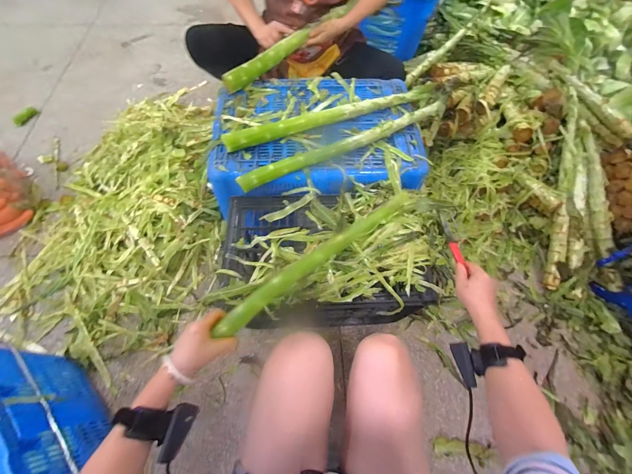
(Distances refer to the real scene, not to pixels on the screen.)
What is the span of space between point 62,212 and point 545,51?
1909mm

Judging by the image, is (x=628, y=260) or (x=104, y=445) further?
(x=628, y=260)

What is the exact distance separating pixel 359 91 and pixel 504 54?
736mm

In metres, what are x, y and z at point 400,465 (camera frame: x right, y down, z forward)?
(0.134, 0.362, 0.424)

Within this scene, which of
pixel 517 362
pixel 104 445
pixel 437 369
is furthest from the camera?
pixel 437 369

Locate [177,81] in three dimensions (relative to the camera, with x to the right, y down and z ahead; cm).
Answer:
(-68.9, -77.3, 133.5)

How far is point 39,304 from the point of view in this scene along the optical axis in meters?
0.86

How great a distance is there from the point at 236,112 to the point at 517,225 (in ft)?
3.52

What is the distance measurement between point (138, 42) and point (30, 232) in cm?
116.8

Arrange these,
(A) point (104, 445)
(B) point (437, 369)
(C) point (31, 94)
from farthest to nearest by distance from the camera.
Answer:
(C) point (31, 94) > (B) point (437, 369) > (A) point (104, 445)

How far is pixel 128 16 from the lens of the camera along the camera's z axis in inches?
61.25

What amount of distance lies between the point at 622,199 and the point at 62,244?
6.218 feet

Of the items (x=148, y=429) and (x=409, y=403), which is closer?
(x=148, y=429)

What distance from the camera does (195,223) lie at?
0.92 meters

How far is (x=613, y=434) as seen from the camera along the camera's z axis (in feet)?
2.46

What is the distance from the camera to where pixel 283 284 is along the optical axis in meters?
0.47

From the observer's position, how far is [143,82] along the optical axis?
131.0cm

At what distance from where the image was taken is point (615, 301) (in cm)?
92.8

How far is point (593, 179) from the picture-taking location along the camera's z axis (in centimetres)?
90.6

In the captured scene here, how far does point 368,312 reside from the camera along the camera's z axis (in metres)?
0.69

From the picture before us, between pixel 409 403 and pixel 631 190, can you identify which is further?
pixel 631 190

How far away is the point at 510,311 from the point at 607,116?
0.71m

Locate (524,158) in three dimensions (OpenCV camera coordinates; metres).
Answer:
(0.742, -0.279, 0.954)
